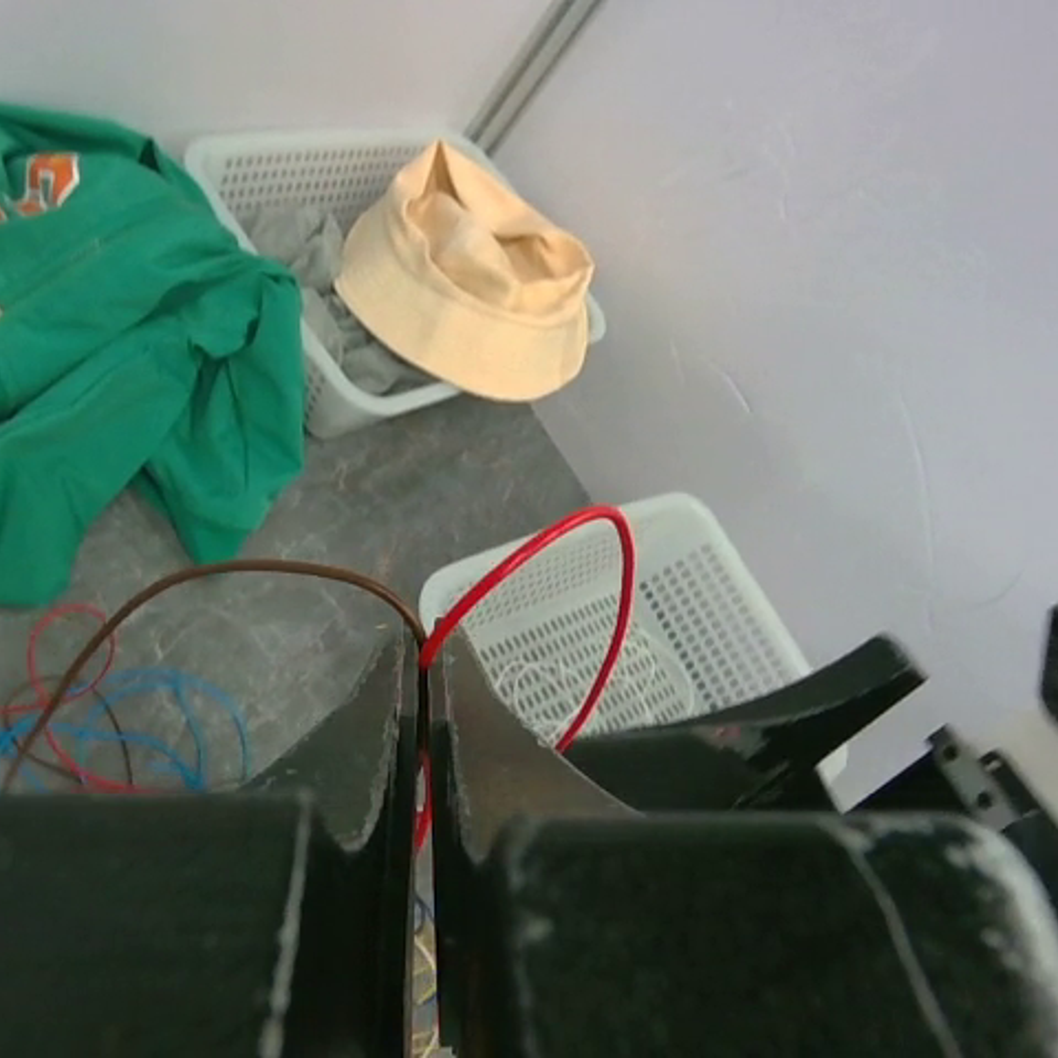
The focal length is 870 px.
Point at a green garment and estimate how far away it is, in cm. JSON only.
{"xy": [34, 243], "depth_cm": 48.3}
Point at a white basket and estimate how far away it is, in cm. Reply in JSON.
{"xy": [338, 170], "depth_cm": 76.3}
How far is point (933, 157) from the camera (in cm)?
62.1
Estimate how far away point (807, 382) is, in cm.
72.9
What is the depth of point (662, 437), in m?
0.839
